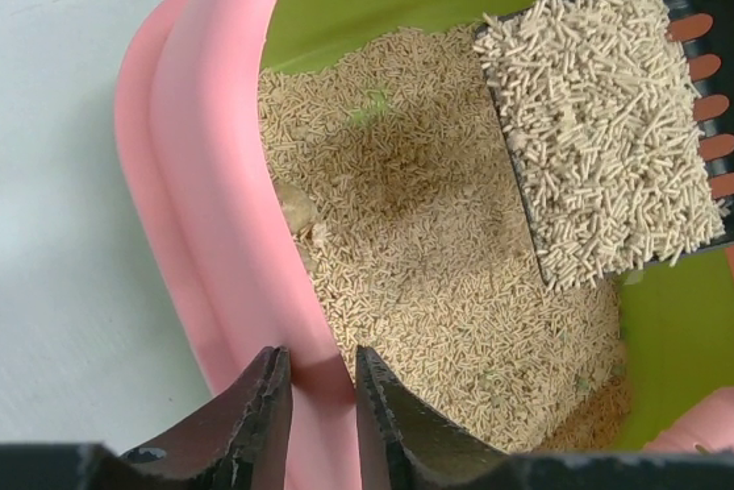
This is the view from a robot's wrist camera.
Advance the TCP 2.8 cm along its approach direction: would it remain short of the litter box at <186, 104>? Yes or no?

yes

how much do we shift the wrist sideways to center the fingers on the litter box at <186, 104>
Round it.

left: 4 cm

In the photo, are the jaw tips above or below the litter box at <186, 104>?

below

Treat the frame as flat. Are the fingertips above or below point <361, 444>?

above

